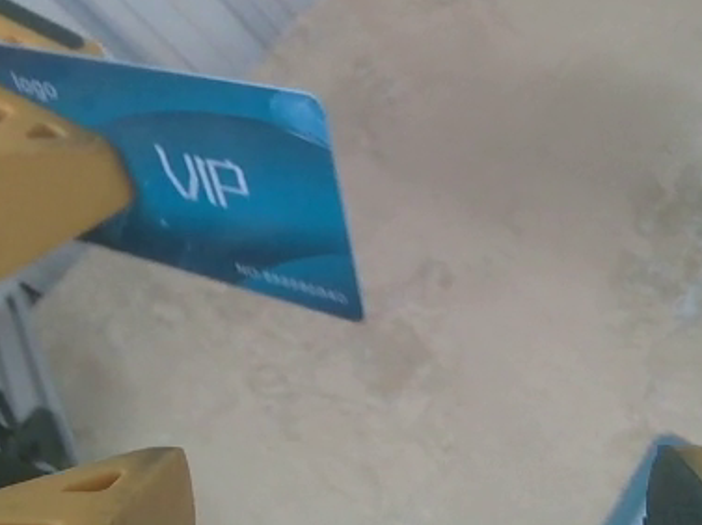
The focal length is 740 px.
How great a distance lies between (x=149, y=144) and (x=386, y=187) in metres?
0.361

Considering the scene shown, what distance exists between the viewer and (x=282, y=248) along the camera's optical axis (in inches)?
5.86

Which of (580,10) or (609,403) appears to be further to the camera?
(580,10)

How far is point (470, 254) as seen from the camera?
421 millimetres

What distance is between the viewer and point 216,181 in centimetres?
14.5

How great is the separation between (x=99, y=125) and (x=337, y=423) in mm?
290

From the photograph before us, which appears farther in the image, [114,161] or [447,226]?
[447,226]

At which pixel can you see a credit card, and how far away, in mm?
[209, 194], 149 mm

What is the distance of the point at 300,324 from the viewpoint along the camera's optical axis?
480 millimetres

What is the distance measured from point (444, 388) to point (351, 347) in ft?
0.252

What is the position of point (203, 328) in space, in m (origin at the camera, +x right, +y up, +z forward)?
(-0.105, -0.047, 0.543)

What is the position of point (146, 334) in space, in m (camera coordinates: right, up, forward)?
(-0.156, -0.054, 0.586)

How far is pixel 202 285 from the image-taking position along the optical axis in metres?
0.577

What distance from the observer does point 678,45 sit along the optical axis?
40.8cm

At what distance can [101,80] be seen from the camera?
14.3cm

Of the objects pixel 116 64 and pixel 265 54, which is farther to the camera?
pixel 265 54

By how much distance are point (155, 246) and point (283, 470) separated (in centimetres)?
27.8

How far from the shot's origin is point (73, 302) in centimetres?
69.1
